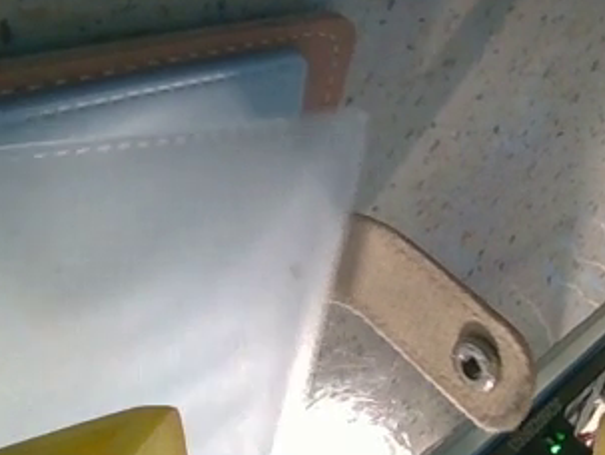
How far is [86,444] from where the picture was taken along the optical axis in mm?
84

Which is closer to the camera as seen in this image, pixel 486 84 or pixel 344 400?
pixel 486 84

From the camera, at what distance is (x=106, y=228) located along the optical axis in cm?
10.5

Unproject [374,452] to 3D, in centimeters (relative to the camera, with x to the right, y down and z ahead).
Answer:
(2.3, 7.0, 24.7)

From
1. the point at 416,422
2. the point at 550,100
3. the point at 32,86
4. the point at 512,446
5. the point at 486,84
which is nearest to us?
the point at 32,86

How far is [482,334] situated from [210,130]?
0.056 meters

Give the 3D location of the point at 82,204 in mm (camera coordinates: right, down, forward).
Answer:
(-27, -3, 100)

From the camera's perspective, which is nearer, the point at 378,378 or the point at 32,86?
the point at 32,86

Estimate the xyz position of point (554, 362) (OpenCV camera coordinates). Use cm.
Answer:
(12.0, 6.4, 36.6)

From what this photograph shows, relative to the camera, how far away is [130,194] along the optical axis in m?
0.105

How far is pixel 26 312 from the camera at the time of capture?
0.338ft

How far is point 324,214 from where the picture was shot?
0.144 m

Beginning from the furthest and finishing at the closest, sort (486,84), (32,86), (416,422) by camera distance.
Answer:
(416,422), (486,84), (32,86)

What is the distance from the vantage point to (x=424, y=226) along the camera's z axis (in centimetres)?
18.6

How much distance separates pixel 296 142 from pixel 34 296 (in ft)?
0.153

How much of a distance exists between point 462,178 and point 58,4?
12.0cm

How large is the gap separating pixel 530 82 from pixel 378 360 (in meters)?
0.083

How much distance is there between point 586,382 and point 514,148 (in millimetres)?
256

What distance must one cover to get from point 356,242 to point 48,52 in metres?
0.075

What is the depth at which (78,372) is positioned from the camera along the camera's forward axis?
11.6 cm

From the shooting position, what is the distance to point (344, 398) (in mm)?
207

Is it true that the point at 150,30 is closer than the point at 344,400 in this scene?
Yes

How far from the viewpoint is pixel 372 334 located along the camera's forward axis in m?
0.198
